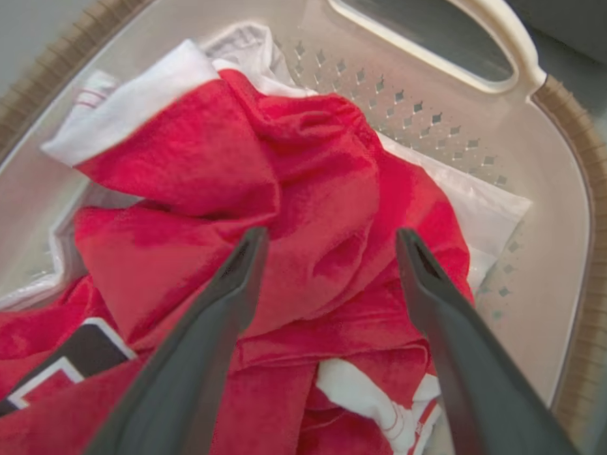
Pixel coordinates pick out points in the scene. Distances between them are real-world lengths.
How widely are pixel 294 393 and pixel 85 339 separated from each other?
8.2 cm

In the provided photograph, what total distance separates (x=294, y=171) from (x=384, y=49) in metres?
0.083

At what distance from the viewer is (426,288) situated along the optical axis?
0.078 meters

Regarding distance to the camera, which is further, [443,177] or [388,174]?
[443,177]

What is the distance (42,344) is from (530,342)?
0.203 m

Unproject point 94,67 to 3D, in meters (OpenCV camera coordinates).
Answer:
(-0.086, -0.066, 0.131)

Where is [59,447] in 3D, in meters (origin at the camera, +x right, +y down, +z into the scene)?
(-0.071, 0.064, 0.092)

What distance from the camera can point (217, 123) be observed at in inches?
5.01

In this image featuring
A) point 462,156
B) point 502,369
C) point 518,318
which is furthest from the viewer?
point 462,156

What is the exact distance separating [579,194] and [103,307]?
0.212 meters

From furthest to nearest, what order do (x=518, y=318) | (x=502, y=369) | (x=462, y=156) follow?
(x=462, y=156)
(x=518, y=318)
(x=502, y=369)

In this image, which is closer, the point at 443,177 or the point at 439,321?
the point at 439,321

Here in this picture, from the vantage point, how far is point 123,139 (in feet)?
0.405

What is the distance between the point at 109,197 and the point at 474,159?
195 millimetres

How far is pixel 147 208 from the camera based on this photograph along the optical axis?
0.145 metres

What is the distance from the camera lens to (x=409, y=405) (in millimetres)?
144

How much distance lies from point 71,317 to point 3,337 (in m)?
0.022

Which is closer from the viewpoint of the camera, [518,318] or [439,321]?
[439,321]

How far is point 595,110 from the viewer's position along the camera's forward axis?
0.302 m

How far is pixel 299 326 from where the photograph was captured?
13.5 cm

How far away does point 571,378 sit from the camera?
11.2 centimetres

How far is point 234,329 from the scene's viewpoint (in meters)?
0.078

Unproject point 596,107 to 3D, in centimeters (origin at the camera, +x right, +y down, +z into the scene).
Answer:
(31.3, -12.8, 30.2)
